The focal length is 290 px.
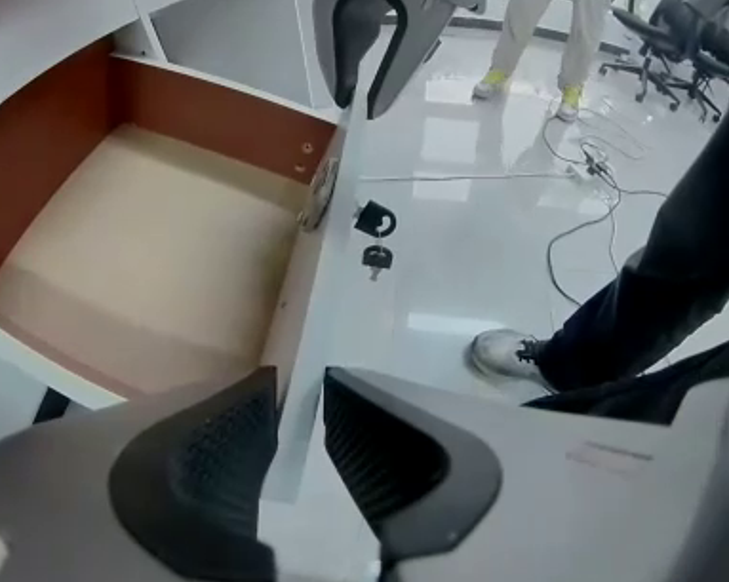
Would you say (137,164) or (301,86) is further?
(301,86)

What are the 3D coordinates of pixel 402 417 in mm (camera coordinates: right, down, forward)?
(11, 35, 81)

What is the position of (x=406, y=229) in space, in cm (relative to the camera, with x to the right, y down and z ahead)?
(11.9, -16.9, 79.3)

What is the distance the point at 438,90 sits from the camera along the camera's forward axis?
4.002 feet

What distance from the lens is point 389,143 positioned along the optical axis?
979 mm

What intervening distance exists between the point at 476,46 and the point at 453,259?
6.476ft

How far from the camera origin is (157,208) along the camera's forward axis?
0.763 ft

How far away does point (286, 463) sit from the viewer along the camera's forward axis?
0.109 meters

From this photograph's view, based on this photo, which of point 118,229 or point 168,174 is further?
point 168,174

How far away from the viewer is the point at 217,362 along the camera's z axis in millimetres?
228

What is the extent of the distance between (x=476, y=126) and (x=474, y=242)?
0.634 meters

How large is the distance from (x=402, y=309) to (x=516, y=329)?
277mm

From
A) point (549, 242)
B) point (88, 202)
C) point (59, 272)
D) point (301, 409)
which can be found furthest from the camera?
point (549, 242)

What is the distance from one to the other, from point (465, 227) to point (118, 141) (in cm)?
81.9

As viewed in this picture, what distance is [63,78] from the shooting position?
0.121m

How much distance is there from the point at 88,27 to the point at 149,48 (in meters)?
0.080

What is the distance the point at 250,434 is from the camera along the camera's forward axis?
0.291 ft

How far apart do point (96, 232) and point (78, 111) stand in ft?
0.446

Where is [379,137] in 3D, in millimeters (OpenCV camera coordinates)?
(77, -570, 990)

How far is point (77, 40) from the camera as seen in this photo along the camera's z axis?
0.312 feet

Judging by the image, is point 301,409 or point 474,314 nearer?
point 301,409

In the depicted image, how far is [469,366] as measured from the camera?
2.093 ft

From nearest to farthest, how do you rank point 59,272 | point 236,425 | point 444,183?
point 236,425
point 59,272
point 444,183
